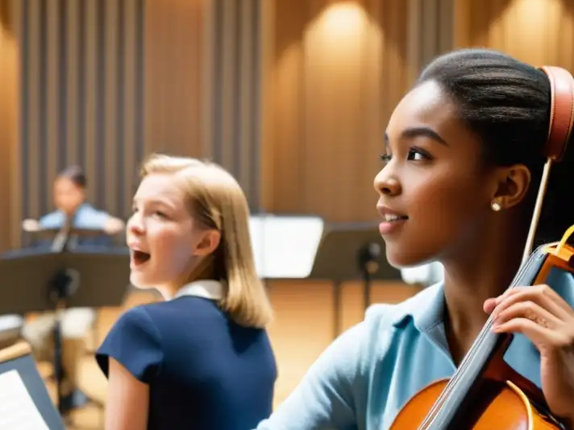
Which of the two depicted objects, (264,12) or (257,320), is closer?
(257,320)

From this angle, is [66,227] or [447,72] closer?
[447,72]

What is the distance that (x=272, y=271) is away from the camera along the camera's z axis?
15.2 ft

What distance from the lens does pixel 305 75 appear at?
937 centimetres

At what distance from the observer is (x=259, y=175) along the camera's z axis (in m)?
9.19

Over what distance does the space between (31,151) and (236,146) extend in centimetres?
217

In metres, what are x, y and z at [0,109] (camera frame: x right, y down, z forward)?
(-2.75, -1.01, 8.13)

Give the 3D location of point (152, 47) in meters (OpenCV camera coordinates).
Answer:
(-1.37, -1.71, 8.72)

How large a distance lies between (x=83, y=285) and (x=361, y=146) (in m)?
5.39

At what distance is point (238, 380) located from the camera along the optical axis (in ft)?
5.42

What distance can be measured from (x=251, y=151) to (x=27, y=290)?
206 inches

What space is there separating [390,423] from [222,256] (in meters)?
0.84

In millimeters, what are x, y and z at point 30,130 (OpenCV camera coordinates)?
(-2490, -818, 8218)

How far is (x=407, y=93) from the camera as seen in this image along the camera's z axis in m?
1.06

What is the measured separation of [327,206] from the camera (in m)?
9.43

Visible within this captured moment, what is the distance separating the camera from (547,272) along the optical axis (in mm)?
883

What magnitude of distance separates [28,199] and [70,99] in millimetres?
1074

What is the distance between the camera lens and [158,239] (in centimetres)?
172

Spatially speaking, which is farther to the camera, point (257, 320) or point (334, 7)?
point (334, 7)

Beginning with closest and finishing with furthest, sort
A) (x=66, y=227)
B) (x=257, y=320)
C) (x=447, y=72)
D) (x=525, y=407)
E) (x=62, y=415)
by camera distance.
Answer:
(x=525, y=407) < (x=447, y=72) < (x=257, y=320) < (x=62, y=415) < (x=66, y=227)

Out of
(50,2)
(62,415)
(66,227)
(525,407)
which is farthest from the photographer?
(50,2)

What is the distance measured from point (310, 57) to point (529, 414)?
8.71 metres

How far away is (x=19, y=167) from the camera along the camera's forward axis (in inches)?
321
